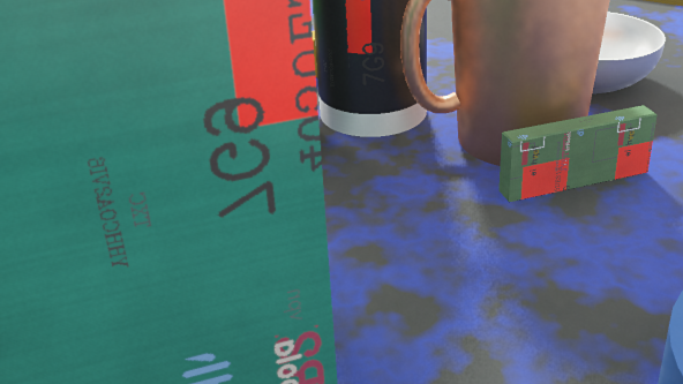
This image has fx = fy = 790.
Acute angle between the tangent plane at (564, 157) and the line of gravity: 0 degrees
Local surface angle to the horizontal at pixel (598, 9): 86 degrees
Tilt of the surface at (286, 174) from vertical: 0 degrees
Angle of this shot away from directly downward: 58 degrees
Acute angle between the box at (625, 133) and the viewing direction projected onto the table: 76 degrees
